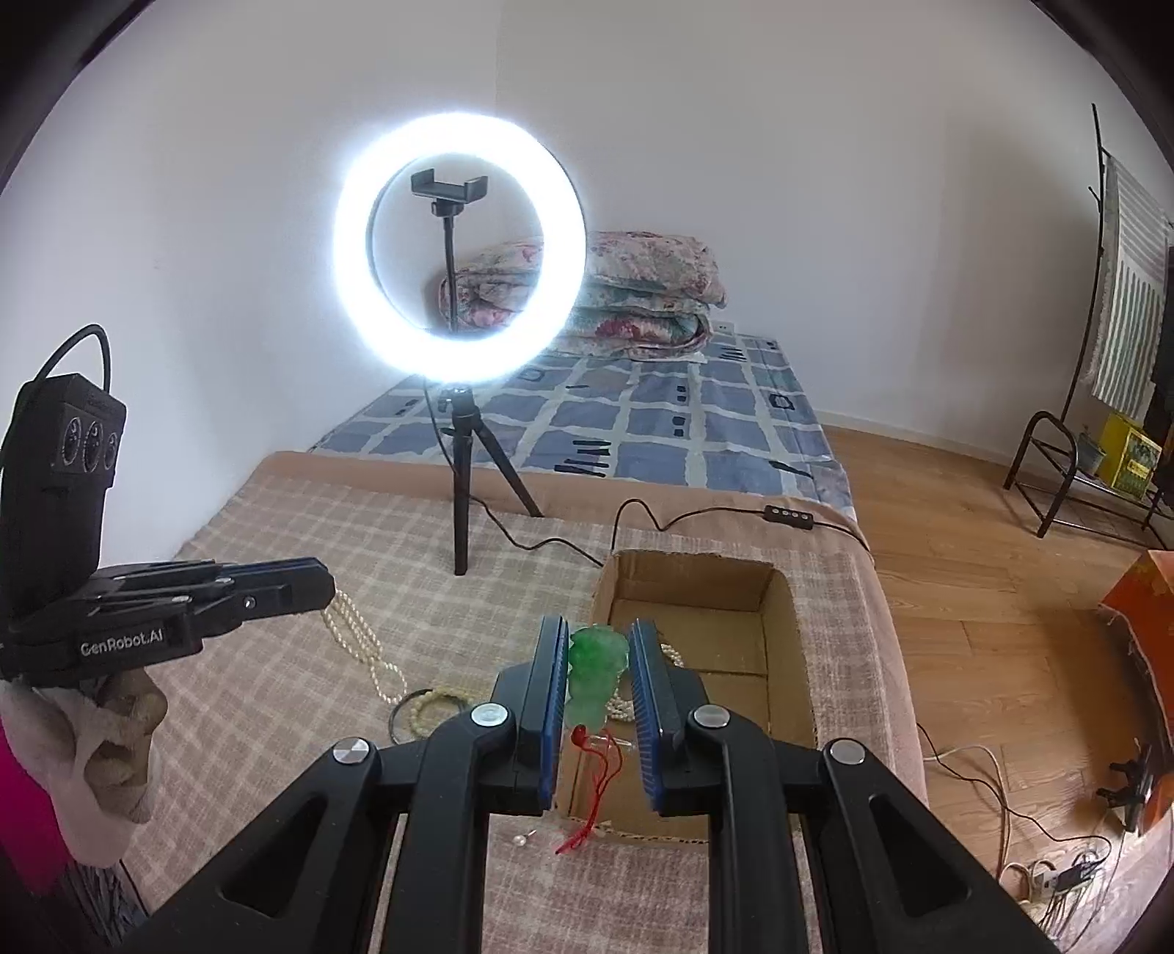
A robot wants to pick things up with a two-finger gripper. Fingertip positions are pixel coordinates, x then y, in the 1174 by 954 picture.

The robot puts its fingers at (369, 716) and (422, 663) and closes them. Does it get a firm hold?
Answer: Yes

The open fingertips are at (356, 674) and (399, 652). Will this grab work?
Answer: No

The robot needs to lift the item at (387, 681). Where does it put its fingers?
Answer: [[370, 699], [414, 673]]

